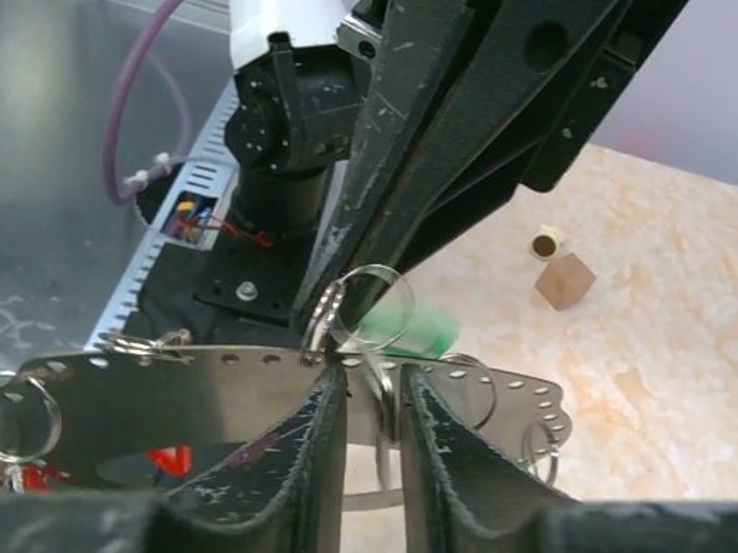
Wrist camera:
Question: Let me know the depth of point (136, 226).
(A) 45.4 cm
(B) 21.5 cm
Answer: A

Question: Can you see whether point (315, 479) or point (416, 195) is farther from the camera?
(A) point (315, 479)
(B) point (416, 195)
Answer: B

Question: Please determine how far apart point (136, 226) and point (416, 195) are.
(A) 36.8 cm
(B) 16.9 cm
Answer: A

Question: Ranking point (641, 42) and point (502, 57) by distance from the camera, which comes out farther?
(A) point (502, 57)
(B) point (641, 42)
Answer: B

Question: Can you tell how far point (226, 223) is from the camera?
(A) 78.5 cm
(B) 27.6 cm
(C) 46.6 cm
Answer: C

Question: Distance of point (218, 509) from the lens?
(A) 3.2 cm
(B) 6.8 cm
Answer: B

